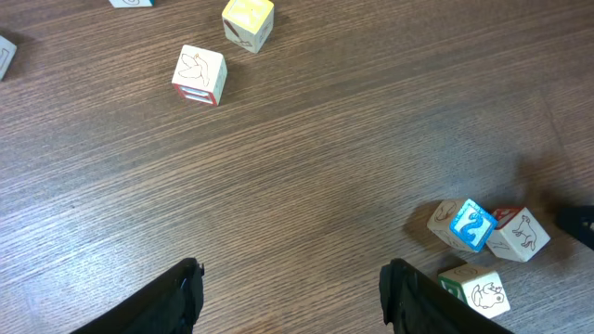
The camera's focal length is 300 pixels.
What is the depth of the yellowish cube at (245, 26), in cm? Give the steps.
Actual span ≈ 3.8 cm
Endpoints: (224, 26), (272, 26)
Span in the image = 272 − 224 = 48 px
Distance = focal length × actual span / span in the image = 300 × 3.8 / 48 = 23.8 cm
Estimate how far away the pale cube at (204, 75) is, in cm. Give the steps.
Actual span ≈ 3.5 cm
Endpoints: (176, 68), (224, 81)
Span in the image = √((224 − 176)² + (81 − 68)²) = 50 px
Distance = focal length × actual span / span in the image = 300 × 3.5 / 50 = 21.0 cm
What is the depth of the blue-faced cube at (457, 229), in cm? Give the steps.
Actual span ≈ 3.9 cm
Endpoints: (448, 244), (475, 203)
Span in the image = √((475 − 448)² + (244 − 203)²) = 49 px
Distance = focal length × actual span / span in the image = 300 × 3.9 / 49 = 23.9 cm
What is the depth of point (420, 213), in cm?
24.7
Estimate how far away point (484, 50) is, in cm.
27.6
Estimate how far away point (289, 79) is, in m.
0.251
